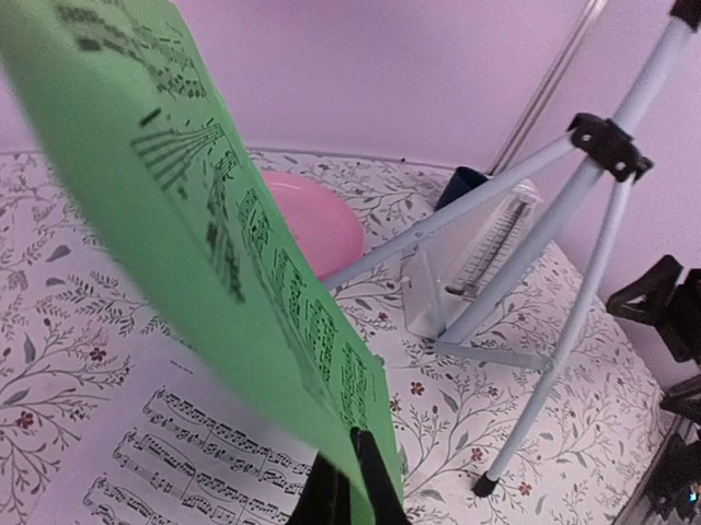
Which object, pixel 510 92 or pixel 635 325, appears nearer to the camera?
pixel 635 325

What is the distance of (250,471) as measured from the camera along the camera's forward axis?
10.03 inches

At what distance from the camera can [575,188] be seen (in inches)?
9.23

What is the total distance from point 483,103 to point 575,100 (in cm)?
23.8

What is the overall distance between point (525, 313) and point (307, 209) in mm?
361

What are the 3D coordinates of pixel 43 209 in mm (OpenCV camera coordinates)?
(-366, -58, 344)

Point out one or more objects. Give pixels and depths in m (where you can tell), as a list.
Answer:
- green music sheet (209, 209)
- white music sheet (165, 461): 0.235 m
- white metronome (466, 268): 0.379 m
- pink plate (312, 219): 0.491 m
- dark blue mug (459, 184)

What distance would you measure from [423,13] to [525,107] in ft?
1.365

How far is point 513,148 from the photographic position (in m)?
0.864

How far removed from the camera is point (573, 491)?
323 millimetres

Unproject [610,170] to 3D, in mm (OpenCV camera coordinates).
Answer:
(179, -60, 206)

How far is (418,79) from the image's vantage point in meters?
0.627

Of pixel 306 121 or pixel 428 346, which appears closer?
pixel 428 346

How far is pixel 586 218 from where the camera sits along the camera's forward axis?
72.1 cm

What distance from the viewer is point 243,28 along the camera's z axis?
44.6 centimetres

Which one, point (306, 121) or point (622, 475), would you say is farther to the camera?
point (306, 121)

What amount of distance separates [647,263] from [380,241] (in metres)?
0.580

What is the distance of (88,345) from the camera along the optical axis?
0.271 metres
